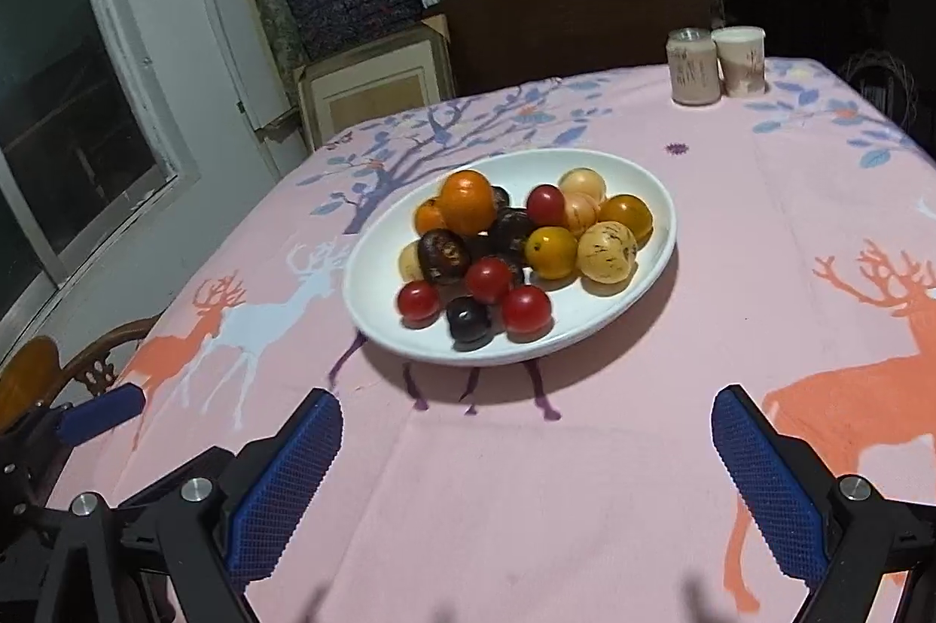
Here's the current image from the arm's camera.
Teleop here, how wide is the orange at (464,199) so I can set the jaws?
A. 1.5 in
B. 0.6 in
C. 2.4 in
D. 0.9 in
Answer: A
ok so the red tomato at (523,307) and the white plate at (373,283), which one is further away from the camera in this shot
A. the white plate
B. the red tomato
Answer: A
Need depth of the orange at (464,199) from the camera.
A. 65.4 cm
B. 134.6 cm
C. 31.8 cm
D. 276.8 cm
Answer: C
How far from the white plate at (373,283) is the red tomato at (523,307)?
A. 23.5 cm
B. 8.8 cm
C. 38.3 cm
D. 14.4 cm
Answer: D
